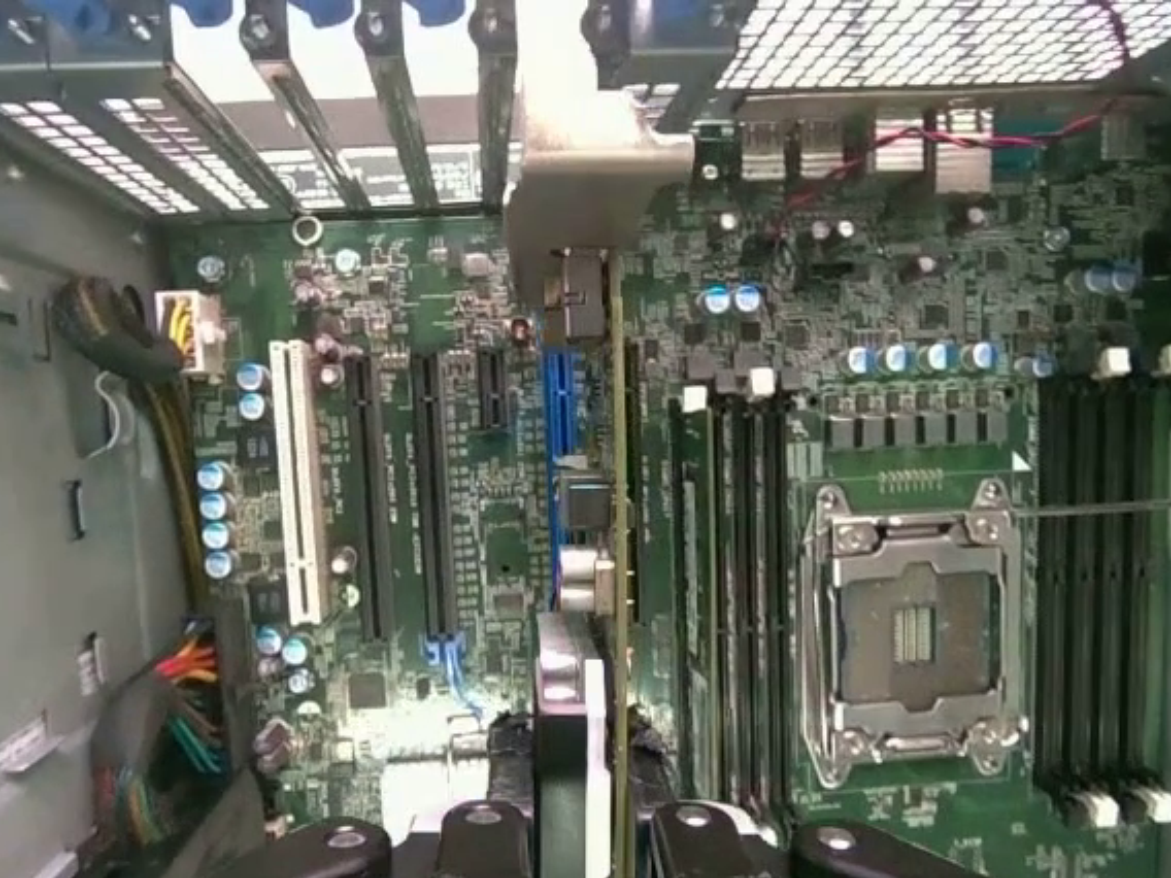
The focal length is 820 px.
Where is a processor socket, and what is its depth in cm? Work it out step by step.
Pixel: (910, 598)
Edge pixels: (906, 515), (916, 758)
Size in pixels = sqrt((916 - 906)^2 + (758 - 515)^2) = 243 px
True size: about 8.3 cm
Distance = focal length * true size / size in pixels = 820 * 8.3 / 243 = 28.0 cm
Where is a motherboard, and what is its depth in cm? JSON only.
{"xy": [899, 386], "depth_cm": 26.4}
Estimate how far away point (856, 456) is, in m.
0.27
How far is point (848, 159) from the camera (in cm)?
24.2
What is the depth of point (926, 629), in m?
0.27
